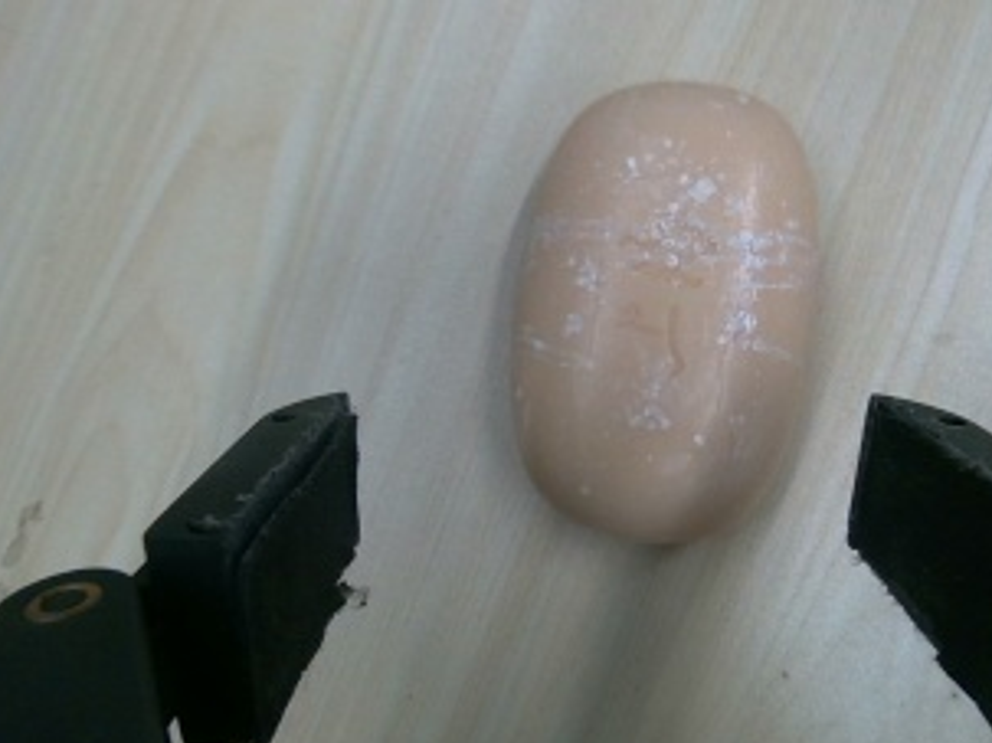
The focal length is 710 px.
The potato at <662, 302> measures 6 cm across.
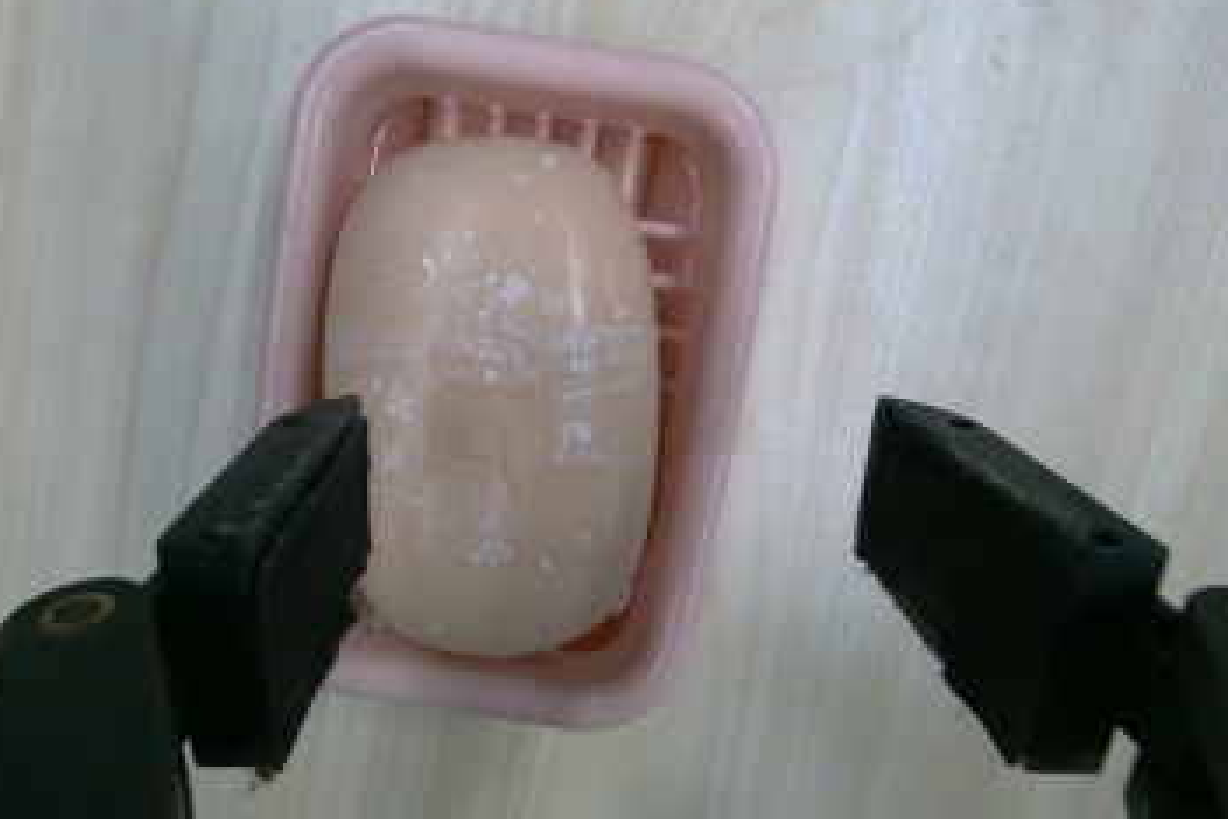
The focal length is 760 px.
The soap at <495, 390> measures 5 cm across.
